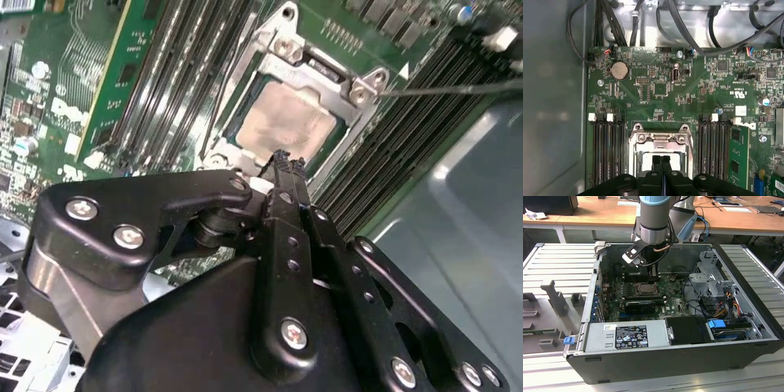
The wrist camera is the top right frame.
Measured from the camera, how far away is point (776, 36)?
0.187 m

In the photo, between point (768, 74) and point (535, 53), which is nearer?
point (535, 53)

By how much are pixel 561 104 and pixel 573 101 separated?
0.023m

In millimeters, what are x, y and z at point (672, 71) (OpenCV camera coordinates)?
(23, -33, 185)

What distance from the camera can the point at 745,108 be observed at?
19.1 cm

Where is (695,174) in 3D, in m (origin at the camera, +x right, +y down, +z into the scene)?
(0.051, 0.088, 0.190)

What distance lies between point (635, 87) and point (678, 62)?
0.059 m

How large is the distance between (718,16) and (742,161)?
0.574 feet

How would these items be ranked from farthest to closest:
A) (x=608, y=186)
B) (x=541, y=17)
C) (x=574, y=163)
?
(x=574, y=163) > (x=541, y=17) > (x=608, y=186)

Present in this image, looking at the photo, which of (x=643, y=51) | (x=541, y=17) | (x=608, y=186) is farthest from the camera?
(x=643, y=51)

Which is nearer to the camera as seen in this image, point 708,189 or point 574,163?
point 708,189

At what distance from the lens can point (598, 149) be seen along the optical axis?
192 mm

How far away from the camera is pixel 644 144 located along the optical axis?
0.187 metres

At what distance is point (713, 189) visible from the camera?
97 millimetres

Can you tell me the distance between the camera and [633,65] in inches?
7.67

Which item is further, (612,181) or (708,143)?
(708,143)

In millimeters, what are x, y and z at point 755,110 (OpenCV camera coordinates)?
(123, 12, 191)

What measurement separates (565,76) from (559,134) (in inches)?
2.16

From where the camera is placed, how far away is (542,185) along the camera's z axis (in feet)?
0.408

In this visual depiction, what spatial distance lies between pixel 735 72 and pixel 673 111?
8.7 cm

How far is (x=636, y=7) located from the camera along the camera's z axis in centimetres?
20.4

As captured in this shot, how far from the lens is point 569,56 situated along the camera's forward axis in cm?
15.9

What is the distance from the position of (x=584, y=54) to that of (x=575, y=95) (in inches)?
2.01
